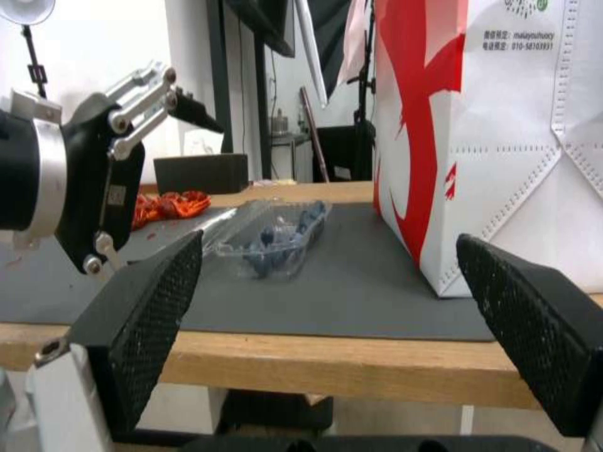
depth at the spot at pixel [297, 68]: 263 cm
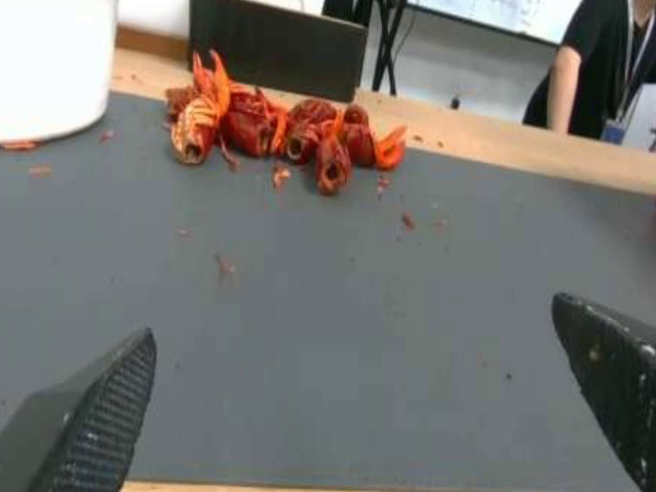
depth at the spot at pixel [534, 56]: 304 cm
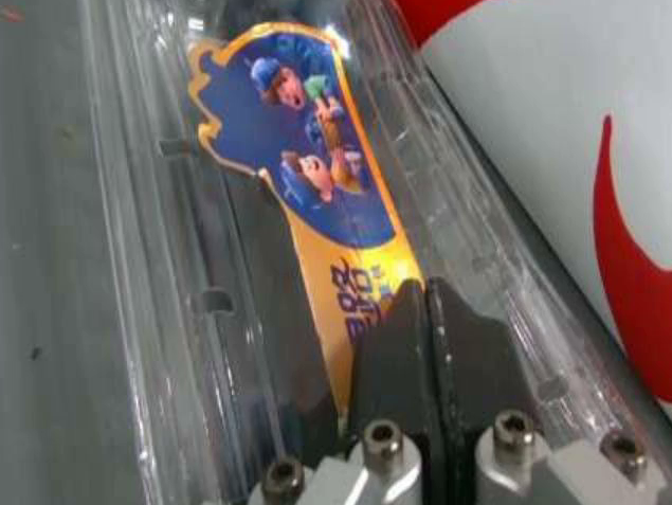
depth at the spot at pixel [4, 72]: 14 cm
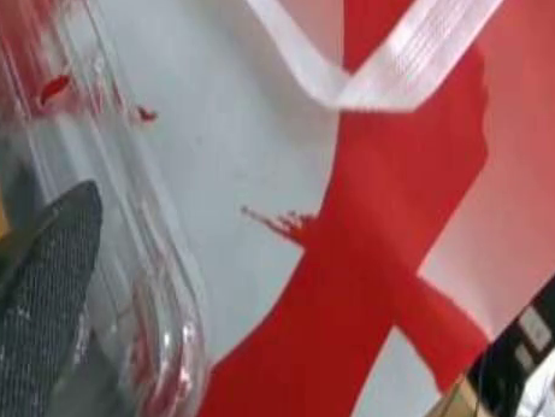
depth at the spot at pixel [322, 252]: 27 cm
